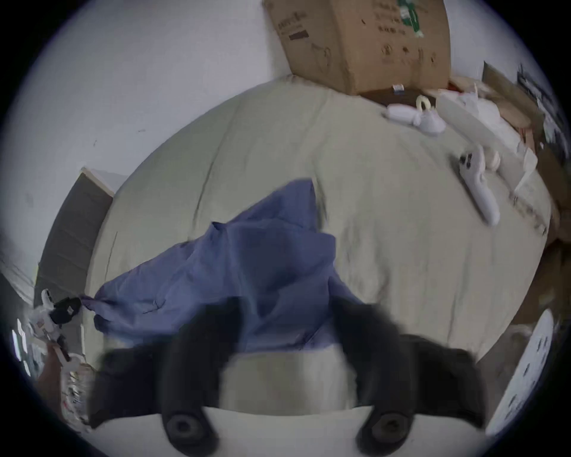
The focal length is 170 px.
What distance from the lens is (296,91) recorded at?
0.47 meters

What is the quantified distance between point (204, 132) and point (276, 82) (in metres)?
0.45

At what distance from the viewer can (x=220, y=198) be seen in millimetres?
282

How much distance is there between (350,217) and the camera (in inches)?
7.69

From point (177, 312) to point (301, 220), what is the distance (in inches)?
8.70

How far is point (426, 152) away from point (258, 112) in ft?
1.52

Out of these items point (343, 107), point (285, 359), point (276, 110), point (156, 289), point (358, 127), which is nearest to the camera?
point (285, 359)

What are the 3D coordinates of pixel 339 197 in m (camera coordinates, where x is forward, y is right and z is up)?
(0.213, 0.071, 0.041)

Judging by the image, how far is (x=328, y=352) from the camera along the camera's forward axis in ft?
0.45

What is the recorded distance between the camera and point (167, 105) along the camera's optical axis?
0.62m

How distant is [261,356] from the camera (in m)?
0.15

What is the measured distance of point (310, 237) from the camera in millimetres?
184

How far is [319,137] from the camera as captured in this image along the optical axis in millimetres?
286

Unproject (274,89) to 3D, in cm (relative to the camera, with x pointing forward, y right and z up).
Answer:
(55.5, -4.5, 58.8)

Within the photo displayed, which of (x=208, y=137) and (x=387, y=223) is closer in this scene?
(x=387, y=223)

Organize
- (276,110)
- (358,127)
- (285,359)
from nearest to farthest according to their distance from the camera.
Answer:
(285,359), (358,127), (276,110)

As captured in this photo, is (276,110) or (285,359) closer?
(285,359)

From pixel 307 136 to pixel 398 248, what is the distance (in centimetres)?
25.8

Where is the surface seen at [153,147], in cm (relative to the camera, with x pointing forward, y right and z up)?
(77.7, -84.1, 51.8)

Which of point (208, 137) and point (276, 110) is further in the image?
point (208, 137)

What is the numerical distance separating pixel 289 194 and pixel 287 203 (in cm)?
1.4

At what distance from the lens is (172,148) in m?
0.59

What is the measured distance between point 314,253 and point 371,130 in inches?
10.44
